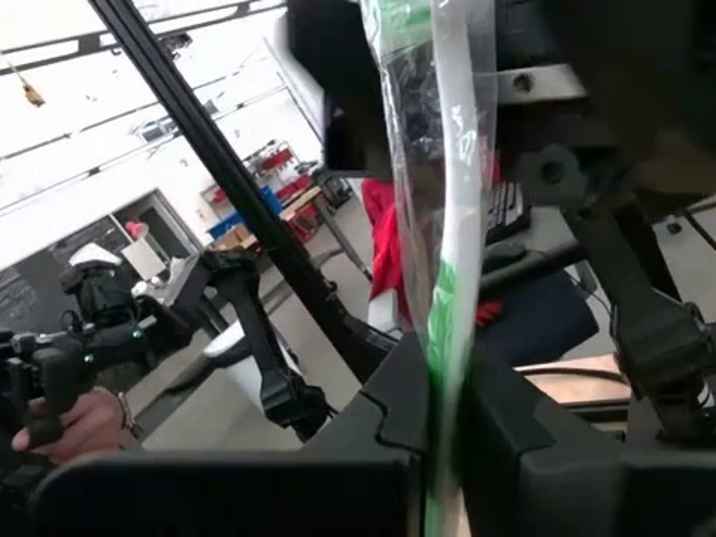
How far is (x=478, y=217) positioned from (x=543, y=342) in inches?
53.23

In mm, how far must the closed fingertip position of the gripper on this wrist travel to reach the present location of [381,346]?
535

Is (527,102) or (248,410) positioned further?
(248,410)

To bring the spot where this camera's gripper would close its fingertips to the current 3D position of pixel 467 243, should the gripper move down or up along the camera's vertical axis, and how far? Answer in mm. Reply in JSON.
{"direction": "up", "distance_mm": 23}

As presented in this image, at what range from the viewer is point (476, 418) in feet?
0.247

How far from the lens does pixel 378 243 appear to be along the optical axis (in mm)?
1613

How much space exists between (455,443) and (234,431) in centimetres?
346.2

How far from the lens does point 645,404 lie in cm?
53.5

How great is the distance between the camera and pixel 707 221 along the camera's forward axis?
2.203 meters

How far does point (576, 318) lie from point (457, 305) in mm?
1378

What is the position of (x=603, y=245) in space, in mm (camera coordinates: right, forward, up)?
(244, 463, 23)

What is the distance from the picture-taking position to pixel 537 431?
0.062 meters

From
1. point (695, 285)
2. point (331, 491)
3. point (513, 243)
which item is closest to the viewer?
point (331, 491)

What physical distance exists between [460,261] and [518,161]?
96 mm

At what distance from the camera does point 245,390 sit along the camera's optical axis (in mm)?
3174

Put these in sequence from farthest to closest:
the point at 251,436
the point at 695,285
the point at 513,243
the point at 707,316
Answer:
the point at 251,436, the point at 695,285, the point at 707,316, the point at 513,243

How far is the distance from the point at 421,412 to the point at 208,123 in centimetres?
56.1

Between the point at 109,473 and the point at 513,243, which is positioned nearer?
the point at 109,473

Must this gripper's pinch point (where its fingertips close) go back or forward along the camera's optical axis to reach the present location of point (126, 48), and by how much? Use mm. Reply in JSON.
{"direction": "forward", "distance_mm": 442}

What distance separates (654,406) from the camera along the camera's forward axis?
0.485 meters

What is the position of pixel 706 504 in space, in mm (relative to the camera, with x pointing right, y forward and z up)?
(25, 32, -17)

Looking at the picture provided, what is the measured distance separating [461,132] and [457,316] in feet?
0.102

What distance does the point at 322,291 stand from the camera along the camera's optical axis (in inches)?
24.98

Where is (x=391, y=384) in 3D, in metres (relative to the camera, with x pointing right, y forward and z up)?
(0.006, 0.078, -0.019)

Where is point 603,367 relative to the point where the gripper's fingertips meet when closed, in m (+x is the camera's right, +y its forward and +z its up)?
(0.326, 0.546, -0.120)

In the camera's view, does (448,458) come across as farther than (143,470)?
Yes

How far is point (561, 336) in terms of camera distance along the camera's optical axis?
4.292 feet
